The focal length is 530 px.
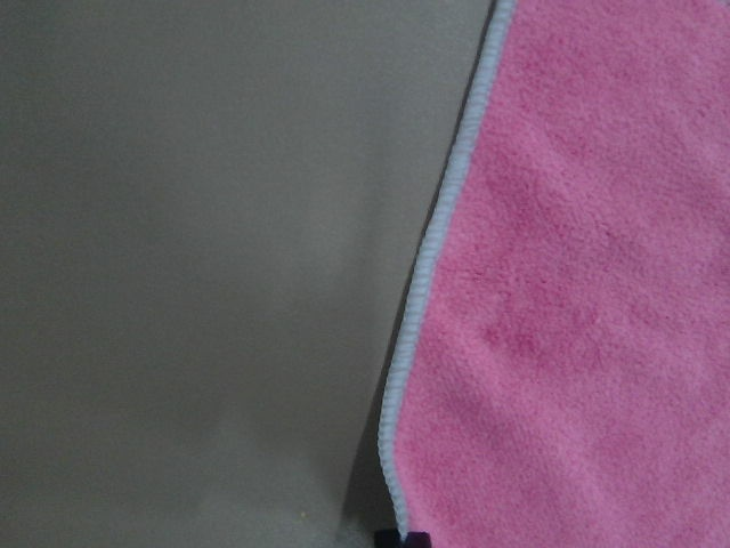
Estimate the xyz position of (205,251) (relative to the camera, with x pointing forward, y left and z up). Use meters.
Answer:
(0.152, 0.046, 0.007)

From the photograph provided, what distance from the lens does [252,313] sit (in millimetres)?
156

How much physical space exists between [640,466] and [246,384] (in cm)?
14.2

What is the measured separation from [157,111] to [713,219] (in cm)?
19.1

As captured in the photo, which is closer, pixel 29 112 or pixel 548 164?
pixel 29 112

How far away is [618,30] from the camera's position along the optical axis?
18.0 cm

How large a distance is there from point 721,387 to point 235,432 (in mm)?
177

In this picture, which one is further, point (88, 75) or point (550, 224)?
point (550, 224)

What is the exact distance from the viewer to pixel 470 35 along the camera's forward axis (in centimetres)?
16.9

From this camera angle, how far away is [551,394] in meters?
0.178

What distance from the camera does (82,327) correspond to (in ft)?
0.474

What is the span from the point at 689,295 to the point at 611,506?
80mm

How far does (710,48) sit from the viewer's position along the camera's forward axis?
19.1 cm

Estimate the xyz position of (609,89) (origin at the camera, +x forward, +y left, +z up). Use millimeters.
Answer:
(180, -83, 63)

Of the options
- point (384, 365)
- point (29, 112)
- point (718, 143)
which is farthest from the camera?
point (718, 143)

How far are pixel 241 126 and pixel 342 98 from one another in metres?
0.031

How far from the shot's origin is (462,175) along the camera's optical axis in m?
0.168

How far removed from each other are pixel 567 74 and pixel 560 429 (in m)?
0.119

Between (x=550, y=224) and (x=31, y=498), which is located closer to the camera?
(x=31, y=498)

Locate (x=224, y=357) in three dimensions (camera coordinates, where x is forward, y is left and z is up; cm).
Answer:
(15.5, 4.1, -2.4)

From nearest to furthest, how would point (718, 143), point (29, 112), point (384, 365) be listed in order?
point (29, 112), point (384, 365), point (718, 143)

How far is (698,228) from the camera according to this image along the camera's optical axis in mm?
191

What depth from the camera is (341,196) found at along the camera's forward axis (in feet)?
0.528
